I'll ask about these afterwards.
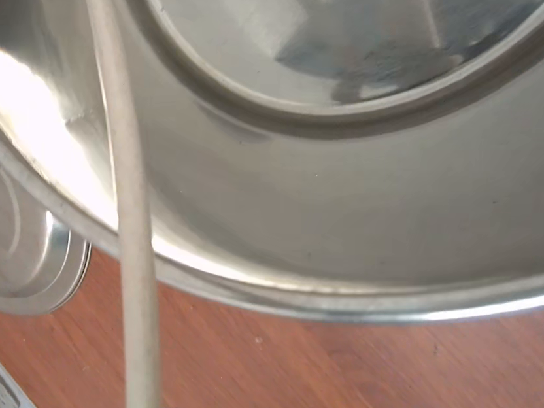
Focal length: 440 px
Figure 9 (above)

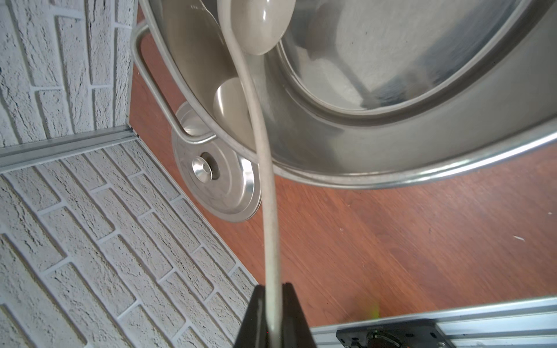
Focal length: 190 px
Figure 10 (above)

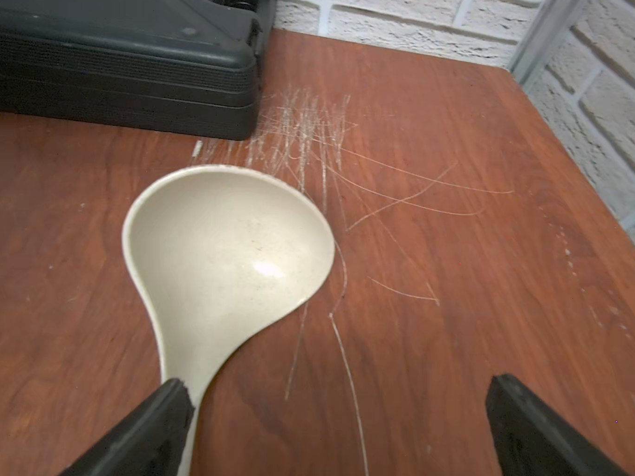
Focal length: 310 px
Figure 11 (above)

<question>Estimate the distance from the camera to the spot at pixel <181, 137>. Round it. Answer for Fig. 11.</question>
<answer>About 0.23 metres.</answer>
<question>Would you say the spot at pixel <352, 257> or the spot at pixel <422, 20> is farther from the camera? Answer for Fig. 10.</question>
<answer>The spot at pixel <352, 257> lies farther out.</answer>
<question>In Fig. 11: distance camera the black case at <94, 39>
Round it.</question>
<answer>It's roughly 0.18 metres from the lens.</answer>
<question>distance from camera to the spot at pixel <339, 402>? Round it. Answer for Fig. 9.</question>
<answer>It's about 0.36 metres away.</answer>
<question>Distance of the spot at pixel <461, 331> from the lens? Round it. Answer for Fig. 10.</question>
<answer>Roughly 0.28 metres from the viewpoint.</answer>
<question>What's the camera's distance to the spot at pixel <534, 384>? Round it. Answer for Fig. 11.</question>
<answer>Approximately 0.16 metres.</answer>
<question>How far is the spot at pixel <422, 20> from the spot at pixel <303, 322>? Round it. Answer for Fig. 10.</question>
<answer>About 0.25 metres apart.</answer>
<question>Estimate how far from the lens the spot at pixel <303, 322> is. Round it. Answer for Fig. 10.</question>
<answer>Depth: 0.07 metres.</answer>
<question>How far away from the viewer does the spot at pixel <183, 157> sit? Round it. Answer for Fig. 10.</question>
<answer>About 0.46 metres.</answer>
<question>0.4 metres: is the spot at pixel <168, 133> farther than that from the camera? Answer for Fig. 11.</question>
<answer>nope</answer>
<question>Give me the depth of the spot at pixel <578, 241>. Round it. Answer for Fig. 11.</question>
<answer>0.23 metres or so.</answer>
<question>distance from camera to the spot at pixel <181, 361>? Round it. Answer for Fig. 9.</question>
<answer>Somewhere near 0.39 metres.</answer>
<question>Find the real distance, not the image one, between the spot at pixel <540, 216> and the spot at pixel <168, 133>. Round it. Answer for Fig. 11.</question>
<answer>I'd say 0.29 metres.</answer>
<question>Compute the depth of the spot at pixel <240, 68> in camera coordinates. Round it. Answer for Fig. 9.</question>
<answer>Somewhere near 0.27 metres.</answer>
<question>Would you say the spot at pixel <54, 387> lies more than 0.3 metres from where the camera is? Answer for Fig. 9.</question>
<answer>yep</answer>
